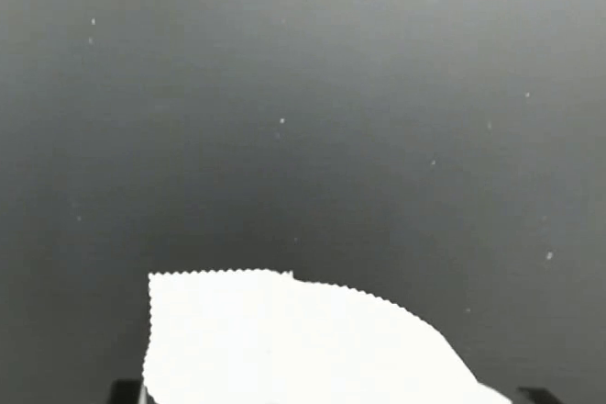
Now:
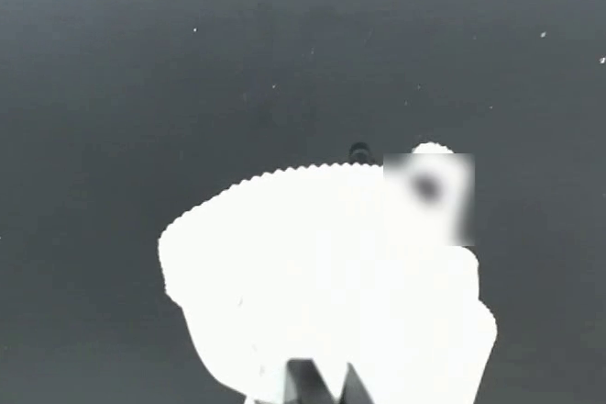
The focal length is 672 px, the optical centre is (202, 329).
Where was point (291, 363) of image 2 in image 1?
moved
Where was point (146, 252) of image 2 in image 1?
out of view
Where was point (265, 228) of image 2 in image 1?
out of view
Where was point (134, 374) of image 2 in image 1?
out of view
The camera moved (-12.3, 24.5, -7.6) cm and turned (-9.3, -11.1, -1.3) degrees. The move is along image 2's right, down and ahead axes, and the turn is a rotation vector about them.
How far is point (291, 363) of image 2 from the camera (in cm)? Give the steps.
Match in image 1: it moved, so can't triangulate
Depth by eye: about 16.5 cm
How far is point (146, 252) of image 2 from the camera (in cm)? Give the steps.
Match in image 1: out of view, so can't triangulate
Depth by eye: about 48.2 cm
